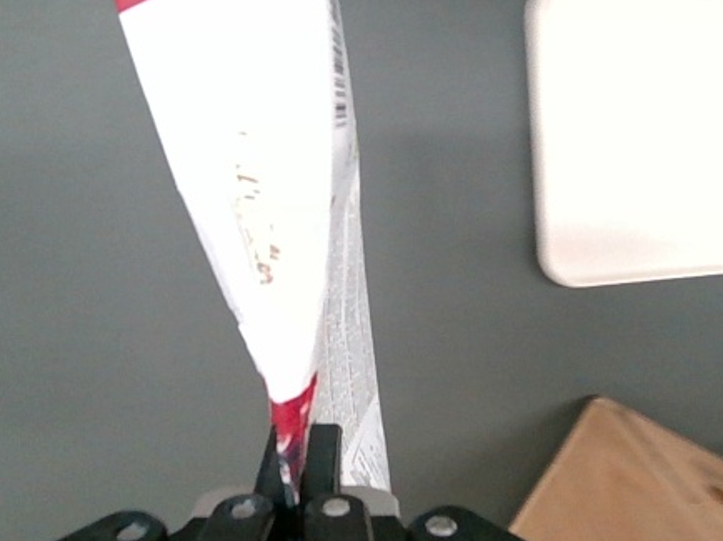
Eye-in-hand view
Tell me how far it is between the box located at column 247, row 155 and the spot at column 578, row 465. In centimetres, please. No need to be exact.
Taking depth into account, the box located at column 247, row 155 and the spot at column 578, row 465 are 54 cm apart.
Would the spot at column 635, row 297 be more than 150 cm from the camera in this shot?
nope
So how far away from us is the box located at column 247, row 155 in this picture in centimetres? No need to be exact.
The box located at column 247, row 155 is at a depth of 12 cm.
Relative to the camera, is the spot at column 165, row 64 nearer than the spot at column 488, row 403?
yep
Where along the depth axis is the spot at column 578, row 465, counting from the camera in centimetres? No need to be exact.
The estimated depth of the spot at column 578, row 465 from the camera is 58 cm.
Distance from the spot at column 640, row 130 to the spot at column 488, row 403 in centimetres? No need to be exact.
Going straight from the spot at column 488, row 403 to the spot at column 640, row 130 covers 28 cm.
Does the spot at column 488, row 198 sit beyond the 30 cm mark from the camera?
yep
